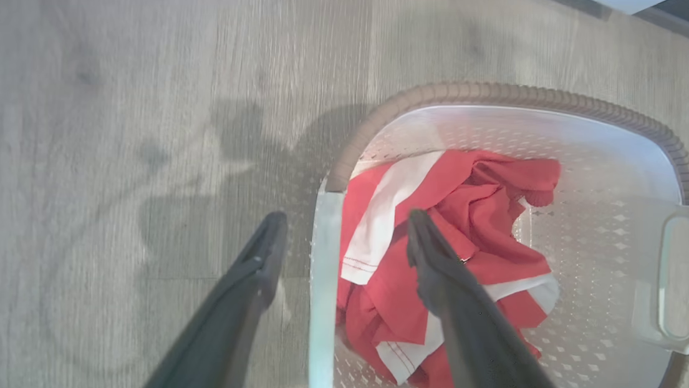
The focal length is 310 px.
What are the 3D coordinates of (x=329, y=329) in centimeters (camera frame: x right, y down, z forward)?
(-0.7, 6.3, 14.5)

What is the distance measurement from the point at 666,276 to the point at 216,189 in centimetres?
38.2

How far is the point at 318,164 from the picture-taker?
28.9 centimetres

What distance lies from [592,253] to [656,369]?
0.332 feet

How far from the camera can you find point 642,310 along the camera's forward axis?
242 mm

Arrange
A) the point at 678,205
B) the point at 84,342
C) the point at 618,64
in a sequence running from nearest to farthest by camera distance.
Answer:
the point at 678,205 < the point at 84,342 < the point at 618,64

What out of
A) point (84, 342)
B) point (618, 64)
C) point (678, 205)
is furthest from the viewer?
point (618, 64)

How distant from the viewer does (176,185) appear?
0.861 ft

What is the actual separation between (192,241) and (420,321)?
0.665 ft

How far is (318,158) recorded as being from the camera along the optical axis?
28.9cm

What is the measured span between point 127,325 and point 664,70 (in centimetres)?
76.1

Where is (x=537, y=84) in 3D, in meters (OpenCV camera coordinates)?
(0.238, -0.135, 0.360)

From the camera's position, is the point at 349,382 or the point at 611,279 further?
the point at 611,279

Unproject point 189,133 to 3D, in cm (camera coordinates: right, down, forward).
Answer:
(-13.3, -5.2, 26.4)

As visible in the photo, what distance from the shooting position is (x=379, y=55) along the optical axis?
304 mm

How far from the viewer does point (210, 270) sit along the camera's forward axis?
0.270 metres

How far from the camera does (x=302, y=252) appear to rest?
0.288 m

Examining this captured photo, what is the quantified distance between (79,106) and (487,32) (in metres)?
0.408

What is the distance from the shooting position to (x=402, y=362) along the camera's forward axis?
0.813 feet

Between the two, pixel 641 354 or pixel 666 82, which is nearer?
pixel 641 354

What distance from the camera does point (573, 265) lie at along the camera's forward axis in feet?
0.974

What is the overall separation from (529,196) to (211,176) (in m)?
0.300

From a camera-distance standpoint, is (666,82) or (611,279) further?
(666,82)
